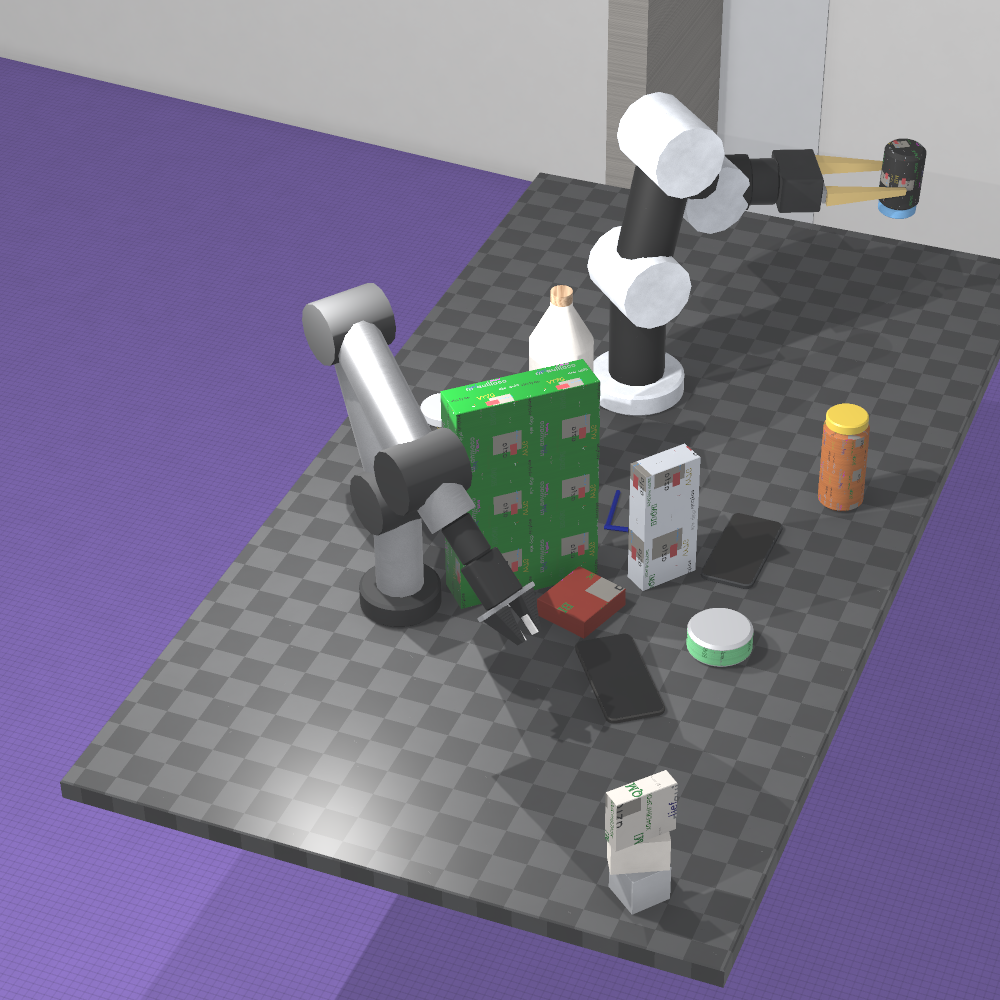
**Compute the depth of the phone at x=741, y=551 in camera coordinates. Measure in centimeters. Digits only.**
340

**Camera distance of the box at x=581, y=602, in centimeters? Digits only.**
328

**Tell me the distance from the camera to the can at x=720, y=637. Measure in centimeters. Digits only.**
321

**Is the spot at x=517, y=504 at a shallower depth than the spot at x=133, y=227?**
yes

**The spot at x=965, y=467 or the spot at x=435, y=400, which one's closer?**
spot at x=435, y=400

